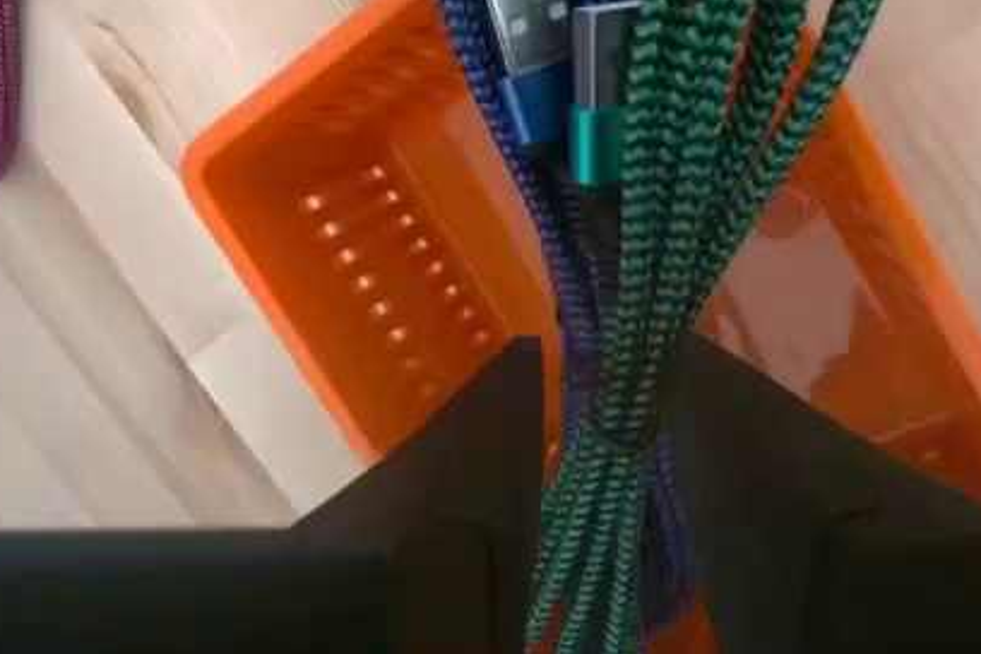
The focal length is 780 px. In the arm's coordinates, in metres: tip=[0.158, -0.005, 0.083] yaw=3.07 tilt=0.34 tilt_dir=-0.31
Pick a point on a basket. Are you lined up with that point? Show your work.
Basket: at (292, 253)
Where the gripper would land: (609, 365)
Error right in the picture: about -0.074 m
Error up in the picture: about 0.000 m
Picture right, in the arm's axes = (cos(yaw), sin(yaw)) = (cos(3.07), sin(3.07)) = (-0.997, 0.072)
Picture up, in the arm's axes = (-sin(yaw), cos(yaw)) = (-0.072, -0.997)
Move = error right * picture right + error up * picture up = -0.074 * (-0.997, 0.072) + 0.000 * (-0.072, -0.997) = (0.074, -0.005) m
Goal = tip + move = (0.158, -0.005) + (0.074, -0.005) = (0.232, -0.010) m
Length of the move = sqrt(0.074^2 + (-0.005)^2) = 0.074 m
Lined up (within 0.02 m)? 0.074 >= 0.02, so no
